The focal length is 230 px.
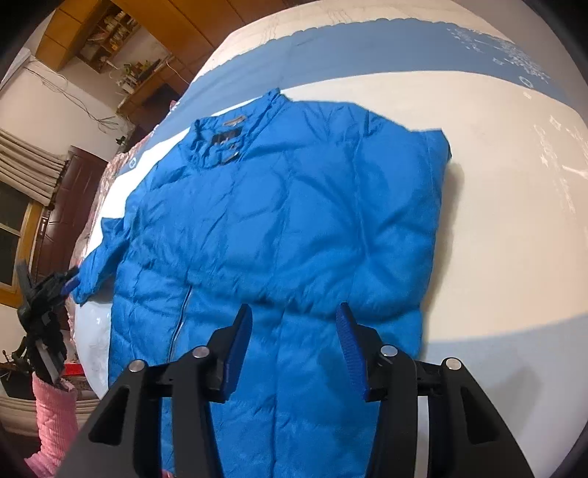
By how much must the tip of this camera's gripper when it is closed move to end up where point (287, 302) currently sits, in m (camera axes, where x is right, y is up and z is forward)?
(-0.006, -0.004, 0.043)

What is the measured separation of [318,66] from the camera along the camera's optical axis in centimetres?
27.9

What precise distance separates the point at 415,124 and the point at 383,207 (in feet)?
0.43

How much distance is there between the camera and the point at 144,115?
5.996 ft

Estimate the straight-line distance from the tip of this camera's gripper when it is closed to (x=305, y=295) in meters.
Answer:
0.04

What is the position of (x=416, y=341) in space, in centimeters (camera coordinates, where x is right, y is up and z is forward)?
(8.8, -6.6, 13.6)

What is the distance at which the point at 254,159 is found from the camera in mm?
239

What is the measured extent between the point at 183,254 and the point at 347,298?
0.607 ft

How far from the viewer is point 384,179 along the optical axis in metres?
0.16

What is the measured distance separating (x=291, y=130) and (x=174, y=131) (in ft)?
1.12

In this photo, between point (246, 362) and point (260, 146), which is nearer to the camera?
point (246, 362)

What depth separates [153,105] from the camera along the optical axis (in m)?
1.73

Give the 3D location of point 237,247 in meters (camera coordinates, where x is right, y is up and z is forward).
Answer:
(-0.053, 0.003, 0.204)

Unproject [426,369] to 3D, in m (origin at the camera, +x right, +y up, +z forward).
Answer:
(0.052, -0.047, 0.069)

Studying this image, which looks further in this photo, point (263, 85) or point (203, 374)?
point (263, 85)

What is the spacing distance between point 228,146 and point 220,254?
0.16m

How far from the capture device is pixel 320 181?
191 millimetres

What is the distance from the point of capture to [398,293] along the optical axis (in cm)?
14.3

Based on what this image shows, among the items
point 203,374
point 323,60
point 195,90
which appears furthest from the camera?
point 195,90

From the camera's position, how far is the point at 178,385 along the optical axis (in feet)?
0.18

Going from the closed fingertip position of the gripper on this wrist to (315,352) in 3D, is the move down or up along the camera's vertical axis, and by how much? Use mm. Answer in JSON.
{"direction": "down", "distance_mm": 40}

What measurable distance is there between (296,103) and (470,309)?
29.7 cm

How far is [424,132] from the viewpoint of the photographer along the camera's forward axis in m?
0.15

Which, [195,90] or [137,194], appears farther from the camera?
[195,90]

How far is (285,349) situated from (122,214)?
506 millimetres

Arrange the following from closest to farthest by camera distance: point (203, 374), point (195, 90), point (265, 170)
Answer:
1. point (203, 374)
2. point (265, 170)
3. point (195, 90)

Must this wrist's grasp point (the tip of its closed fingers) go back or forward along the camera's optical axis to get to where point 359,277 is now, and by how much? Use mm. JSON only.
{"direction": "forward", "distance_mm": 29}
